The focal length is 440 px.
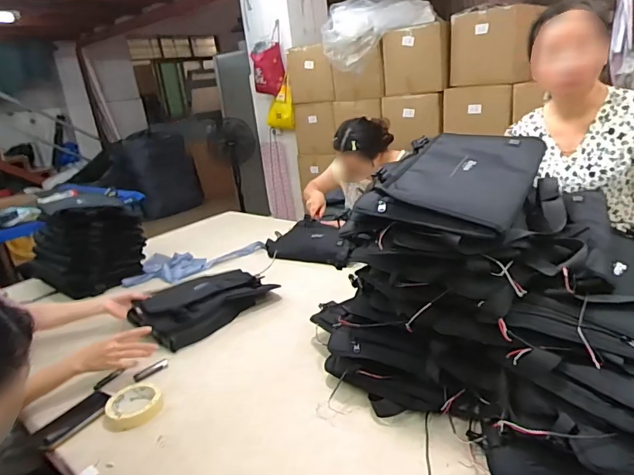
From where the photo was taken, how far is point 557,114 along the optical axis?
1.097 metres

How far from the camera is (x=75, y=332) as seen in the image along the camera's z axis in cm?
103.4

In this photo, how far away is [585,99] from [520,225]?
22.52 inches

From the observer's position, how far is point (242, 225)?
76.91 inches

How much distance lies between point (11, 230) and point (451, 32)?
8.119ft

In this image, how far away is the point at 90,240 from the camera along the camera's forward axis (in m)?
1.306

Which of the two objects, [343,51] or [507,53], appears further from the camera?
[343,51]

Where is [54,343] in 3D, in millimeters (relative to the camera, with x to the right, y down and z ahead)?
(-596, 241, 1003)

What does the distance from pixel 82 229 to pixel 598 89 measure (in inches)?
55.48

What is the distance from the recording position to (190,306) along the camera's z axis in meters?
1.077

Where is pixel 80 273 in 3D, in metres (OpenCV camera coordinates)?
(-0.696, 0.106, 1.302)

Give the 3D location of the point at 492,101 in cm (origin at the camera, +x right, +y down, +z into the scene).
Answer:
(96.4, -74.8, 243.0)

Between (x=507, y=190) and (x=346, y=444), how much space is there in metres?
0.485

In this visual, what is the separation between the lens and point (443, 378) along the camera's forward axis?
0.745m

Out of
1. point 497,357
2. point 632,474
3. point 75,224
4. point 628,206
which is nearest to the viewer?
point 632,474

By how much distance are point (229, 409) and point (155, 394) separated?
0.200m

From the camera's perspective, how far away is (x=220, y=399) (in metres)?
0.760

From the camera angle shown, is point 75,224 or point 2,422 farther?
point 75,224

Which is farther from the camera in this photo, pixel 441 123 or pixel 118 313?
pixel 441 123

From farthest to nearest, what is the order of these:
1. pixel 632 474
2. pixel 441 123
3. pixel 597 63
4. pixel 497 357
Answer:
pixel 441 123, pixel 597 63, pixel 497 357, pixel 632 474

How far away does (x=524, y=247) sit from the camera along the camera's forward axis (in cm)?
65.3

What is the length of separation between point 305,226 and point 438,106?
4.697ft

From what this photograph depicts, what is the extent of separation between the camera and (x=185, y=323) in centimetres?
106.8
